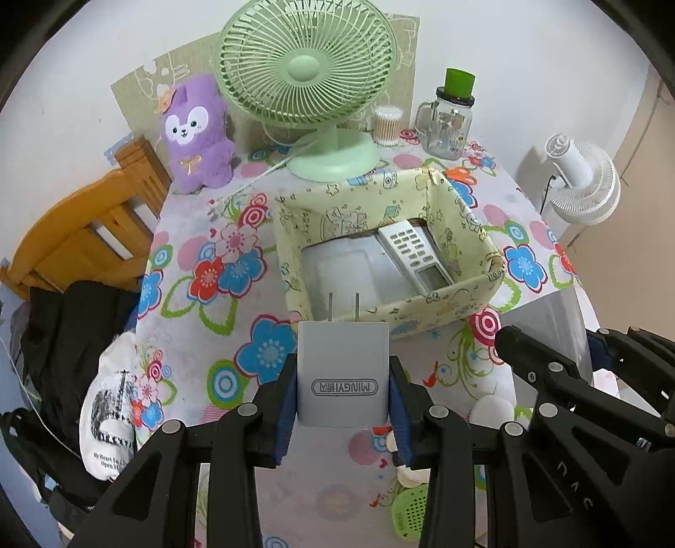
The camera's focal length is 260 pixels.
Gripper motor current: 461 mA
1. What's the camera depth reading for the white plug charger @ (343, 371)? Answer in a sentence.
Relative to the camera, the white plug charger @ (343, 371) sits at a depth of 10.1 cm.
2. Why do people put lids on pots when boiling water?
A lid traps heat, so the water boils faster.
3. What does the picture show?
A black gripper holds a white plug adapter above a table with a floral cloth, a patterned basket, fans, a jar and a plush toy.
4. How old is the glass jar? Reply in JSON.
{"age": null, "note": "can't tell from the photo"}
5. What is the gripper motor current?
It's 461 mA.
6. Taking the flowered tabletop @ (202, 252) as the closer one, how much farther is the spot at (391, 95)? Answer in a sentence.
Behind the flowered tabletop @ (202, 252), at a greater camera distance, sits the spot at (391, 95), by 6.8 cm.
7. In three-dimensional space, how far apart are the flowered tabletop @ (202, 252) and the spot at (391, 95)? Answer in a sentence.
As the crow flies, the flowered tabletop @ (202, 252) to the spot at (391, 95) is 48.1 cm.
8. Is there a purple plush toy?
Yes, there is a purple plush toy on the table.
